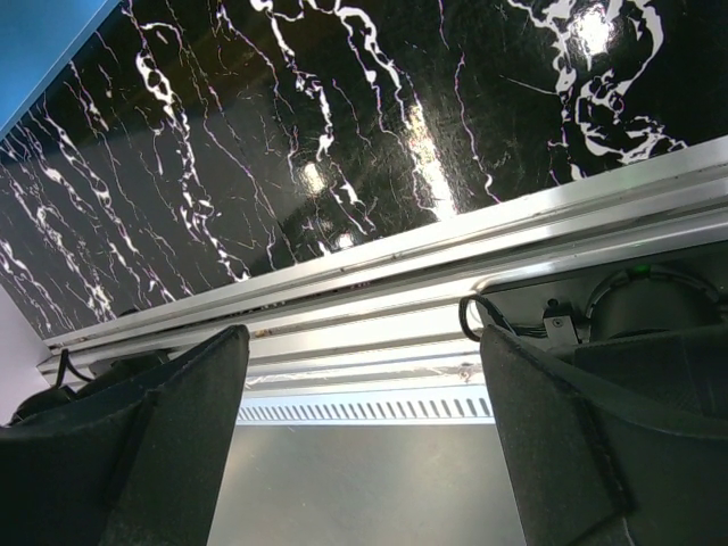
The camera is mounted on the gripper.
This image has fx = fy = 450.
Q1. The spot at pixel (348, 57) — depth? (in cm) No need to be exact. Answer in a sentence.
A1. The z-distance from the camera to the spot at pixel (348, 57) is 28 centimetres.

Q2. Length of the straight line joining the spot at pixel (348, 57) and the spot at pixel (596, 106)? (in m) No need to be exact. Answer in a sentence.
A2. In the real scene, the spot at pixel (348, 57) and the spot at pixel (596, 106) are separated by 0.15 metres, point to point.

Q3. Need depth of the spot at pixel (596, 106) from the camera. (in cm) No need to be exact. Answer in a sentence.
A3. The camera is separated from the spot at pixel (596, 106) by 23 centimetres.

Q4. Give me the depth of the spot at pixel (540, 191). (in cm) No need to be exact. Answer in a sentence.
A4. The range from the camera to the spot at pixel (540, 191) is 26 centimetres.

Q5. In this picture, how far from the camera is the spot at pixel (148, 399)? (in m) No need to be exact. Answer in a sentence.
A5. From the lens, the spot at pixel (148, 399) is about 0.09 metres away.

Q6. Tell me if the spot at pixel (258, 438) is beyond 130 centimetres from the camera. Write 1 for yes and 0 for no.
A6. 0

